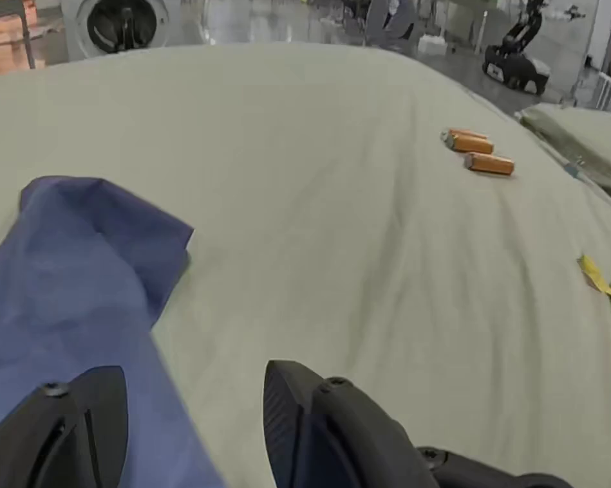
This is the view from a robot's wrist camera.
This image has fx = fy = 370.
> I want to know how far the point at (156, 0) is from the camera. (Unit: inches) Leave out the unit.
53.6
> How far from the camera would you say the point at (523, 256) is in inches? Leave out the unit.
12.6
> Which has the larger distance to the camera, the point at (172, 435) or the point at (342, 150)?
point at (342, 150)
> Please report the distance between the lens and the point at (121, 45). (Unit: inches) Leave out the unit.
59.4
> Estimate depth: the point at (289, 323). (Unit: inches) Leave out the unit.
9.1
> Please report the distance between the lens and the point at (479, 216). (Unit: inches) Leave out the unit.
14.0
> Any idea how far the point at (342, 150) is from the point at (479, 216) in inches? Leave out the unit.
6.6
